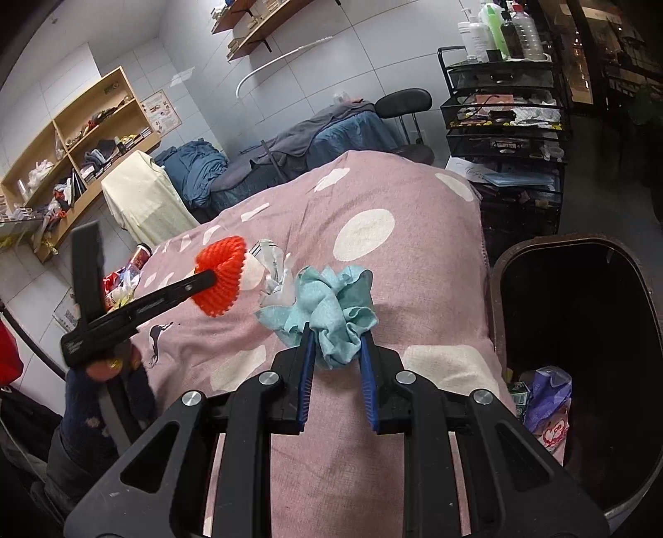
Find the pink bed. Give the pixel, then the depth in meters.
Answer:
(373, 257), 0.227 meters

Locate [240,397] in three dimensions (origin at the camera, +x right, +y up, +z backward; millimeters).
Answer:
(-30, -40, -67)

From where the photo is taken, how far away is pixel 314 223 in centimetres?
32.6

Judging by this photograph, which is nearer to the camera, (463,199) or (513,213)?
(463,199)

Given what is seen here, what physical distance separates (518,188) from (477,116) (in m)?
0.215

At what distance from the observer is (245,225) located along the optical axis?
0.450m

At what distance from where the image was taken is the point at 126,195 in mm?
1219

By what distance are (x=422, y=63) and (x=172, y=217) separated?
1735 mm

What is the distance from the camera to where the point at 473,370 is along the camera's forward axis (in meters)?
0.126

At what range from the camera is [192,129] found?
236.3 cm

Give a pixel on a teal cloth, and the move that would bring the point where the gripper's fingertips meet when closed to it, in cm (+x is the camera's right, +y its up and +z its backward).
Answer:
[332,306], offset (-0.3, 1.9, 1.5)

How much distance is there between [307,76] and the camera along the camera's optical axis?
1.308 metres

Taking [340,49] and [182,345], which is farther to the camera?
[340,49]

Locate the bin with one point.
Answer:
(580, 331)

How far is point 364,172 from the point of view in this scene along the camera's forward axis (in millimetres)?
354

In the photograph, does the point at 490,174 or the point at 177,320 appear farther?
the point at 490,174

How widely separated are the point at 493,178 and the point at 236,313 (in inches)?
27.20

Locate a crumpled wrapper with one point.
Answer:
(272, 269)

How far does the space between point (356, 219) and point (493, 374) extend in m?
0.207

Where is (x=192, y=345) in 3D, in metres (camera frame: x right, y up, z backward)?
(-0.172, -0.093, -0.261)

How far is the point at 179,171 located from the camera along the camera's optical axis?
2.038 meters
